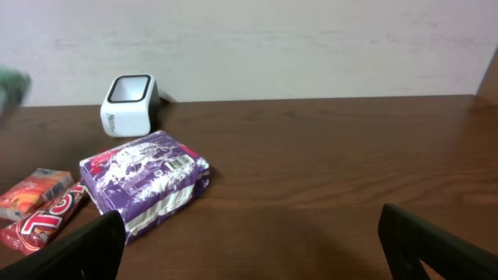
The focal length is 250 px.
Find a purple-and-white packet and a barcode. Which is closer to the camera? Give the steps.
Purple-and-white packet: pixel (145, 177), depth: about 28.1 cm
Barcode: pixel (182, 160), depth: about 31.1 cm
Compare the depths: 28.1 < 31.1
Closer: purple-and-white packet
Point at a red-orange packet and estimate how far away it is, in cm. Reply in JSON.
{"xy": [28, 234], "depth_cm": 26.9}
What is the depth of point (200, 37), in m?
0.538
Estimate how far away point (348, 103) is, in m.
0.578
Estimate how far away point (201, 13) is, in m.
0.514
